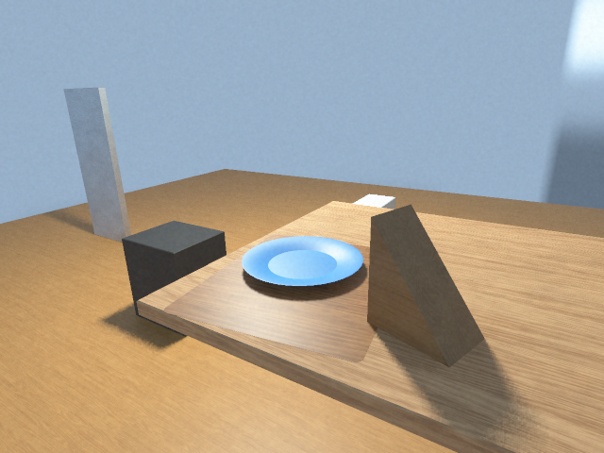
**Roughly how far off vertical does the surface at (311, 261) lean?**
90°

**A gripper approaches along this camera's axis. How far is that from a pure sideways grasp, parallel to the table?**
19°

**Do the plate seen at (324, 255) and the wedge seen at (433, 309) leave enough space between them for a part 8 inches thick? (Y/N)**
N

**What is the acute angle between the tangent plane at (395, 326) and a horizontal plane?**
90°

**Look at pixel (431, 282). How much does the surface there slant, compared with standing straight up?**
39°

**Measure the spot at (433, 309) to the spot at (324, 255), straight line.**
13 inches

